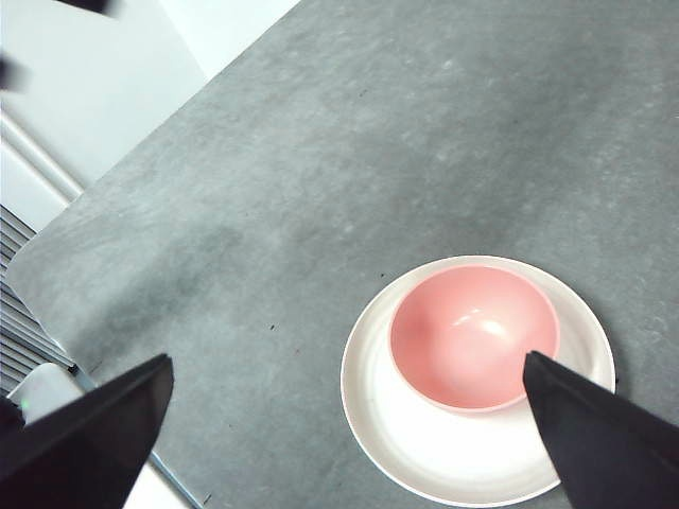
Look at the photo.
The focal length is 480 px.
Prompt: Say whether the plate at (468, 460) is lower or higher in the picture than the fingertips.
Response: In the picture, the plate at (468, 460) appears lower than the fingertips.

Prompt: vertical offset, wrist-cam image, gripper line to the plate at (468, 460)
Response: A correction of 19.0 cm down.

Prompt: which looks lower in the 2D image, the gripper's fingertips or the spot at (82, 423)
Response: In the 2D image, the spot at (82, 423) appears lower than the gripper's fingertips.

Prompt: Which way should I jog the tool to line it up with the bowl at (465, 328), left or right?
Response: That's right.

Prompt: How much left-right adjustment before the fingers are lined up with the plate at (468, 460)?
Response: That's 8.5 cm to the right.

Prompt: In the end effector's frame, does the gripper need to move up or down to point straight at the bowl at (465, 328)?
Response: It's down in the gripper's frame.

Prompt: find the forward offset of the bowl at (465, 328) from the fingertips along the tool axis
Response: 25.2 cm in the pointing direction.

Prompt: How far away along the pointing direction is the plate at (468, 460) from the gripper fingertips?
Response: Approximately 16.1 cm.

